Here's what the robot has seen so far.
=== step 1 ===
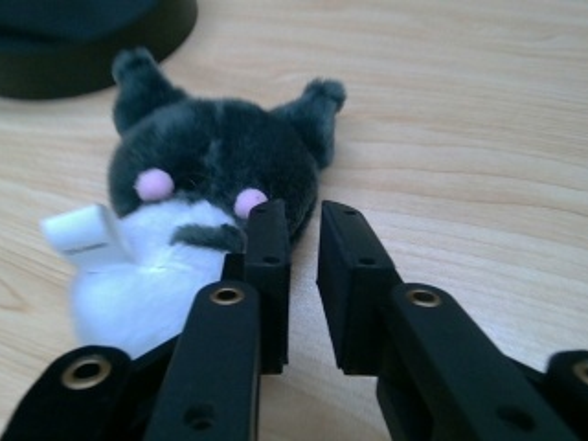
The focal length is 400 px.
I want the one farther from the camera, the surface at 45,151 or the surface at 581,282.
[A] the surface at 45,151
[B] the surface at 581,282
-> [A]
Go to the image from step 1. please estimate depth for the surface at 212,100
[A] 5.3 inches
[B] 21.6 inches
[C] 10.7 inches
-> [A]
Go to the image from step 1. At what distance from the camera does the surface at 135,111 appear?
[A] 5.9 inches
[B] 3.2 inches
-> [A]
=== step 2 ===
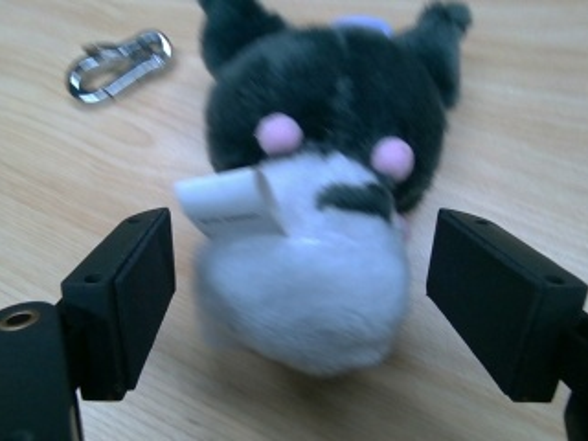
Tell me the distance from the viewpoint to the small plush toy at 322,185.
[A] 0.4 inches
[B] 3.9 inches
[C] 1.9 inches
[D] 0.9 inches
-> [B]
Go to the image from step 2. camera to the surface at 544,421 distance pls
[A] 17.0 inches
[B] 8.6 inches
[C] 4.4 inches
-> [C]
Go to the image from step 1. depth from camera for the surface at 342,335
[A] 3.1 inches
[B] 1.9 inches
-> [A]
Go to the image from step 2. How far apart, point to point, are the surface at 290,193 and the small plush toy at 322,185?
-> 0.3 inches.
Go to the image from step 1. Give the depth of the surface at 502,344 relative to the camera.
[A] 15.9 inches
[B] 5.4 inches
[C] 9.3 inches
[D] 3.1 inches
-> [B]
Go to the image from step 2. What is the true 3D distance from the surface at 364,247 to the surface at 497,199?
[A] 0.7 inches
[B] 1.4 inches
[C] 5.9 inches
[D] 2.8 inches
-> [D]
